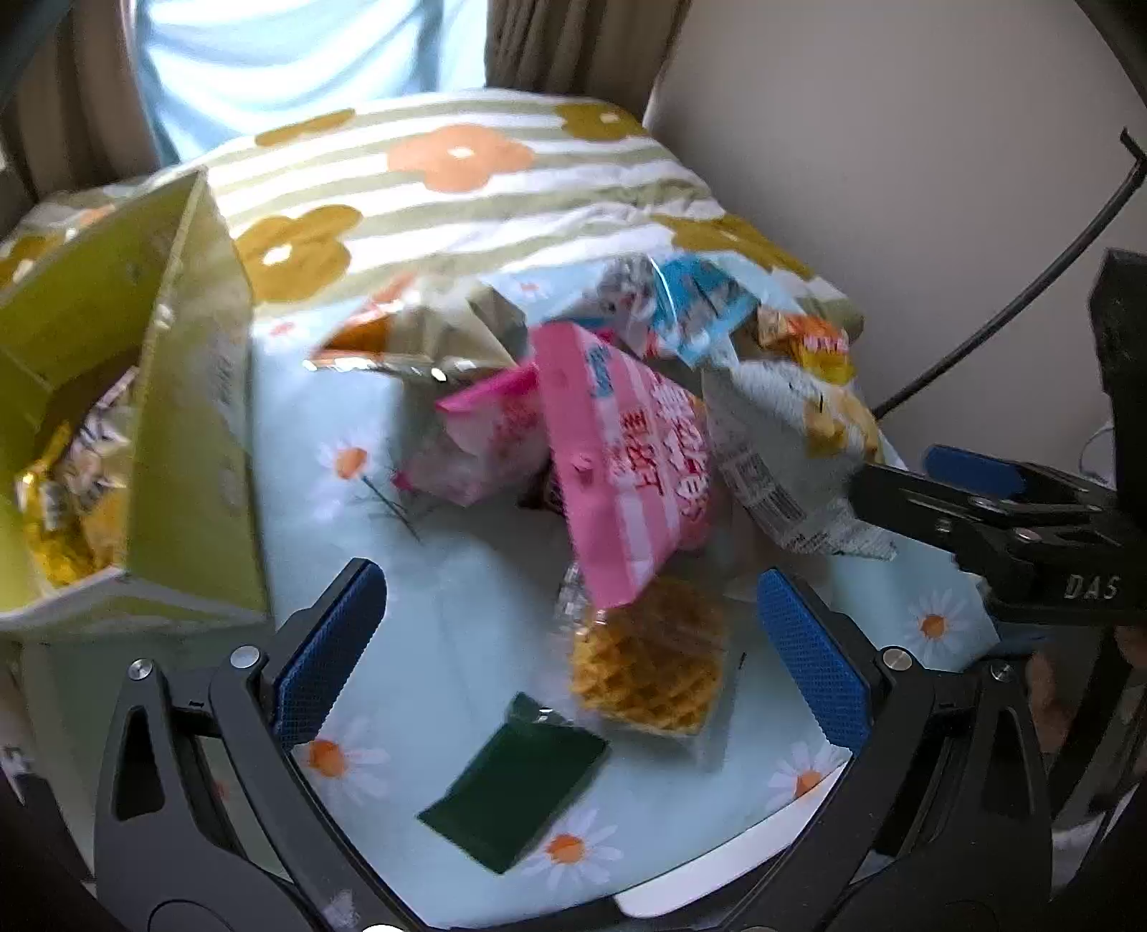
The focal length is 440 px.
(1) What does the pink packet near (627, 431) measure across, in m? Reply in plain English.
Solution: The estimated width of the pink packet near (627, 431) is 0.062 m.
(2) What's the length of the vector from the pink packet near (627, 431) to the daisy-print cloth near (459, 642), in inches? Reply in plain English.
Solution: The estimated distance from the daisy-print cloth near (459, 642) to the pink packet near (627, 431) is 5.1 in.
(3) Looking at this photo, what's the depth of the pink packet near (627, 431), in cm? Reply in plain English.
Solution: From the lens, the pink packet near (627, 431) is about 17.2 cm away.
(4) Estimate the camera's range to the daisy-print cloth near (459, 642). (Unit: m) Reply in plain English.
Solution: The distance between the lens and the daisy-print cloth near (459, 642) is 0.195 m.
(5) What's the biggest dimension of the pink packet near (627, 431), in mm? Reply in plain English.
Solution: The physical length of the pink packet near (627, 431) comes to roughly 96 mm.
